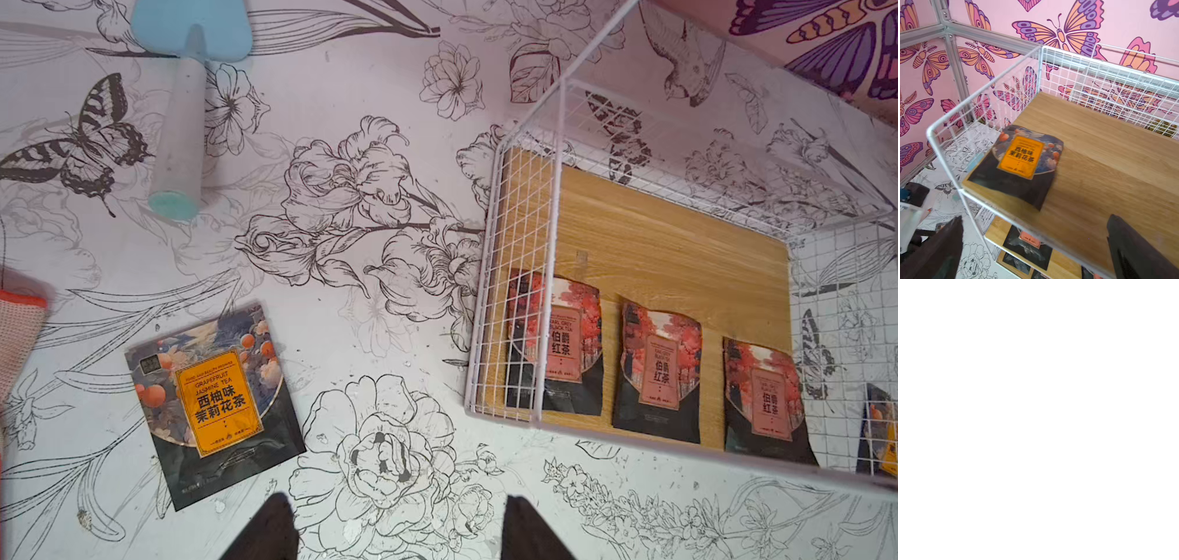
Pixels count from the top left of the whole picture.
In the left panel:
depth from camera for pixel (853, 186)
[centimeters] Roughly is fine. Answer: 48
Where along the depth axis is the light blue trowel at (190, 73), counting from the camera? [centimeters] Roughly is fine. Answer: 23
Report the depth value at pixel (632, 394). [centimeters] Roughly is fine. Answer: 31
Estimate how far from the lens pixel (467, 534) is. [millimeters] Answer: 259
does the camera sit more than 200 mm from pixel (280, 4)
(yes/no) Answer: Yes.
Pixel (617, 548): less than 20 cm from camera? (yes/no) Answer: No.
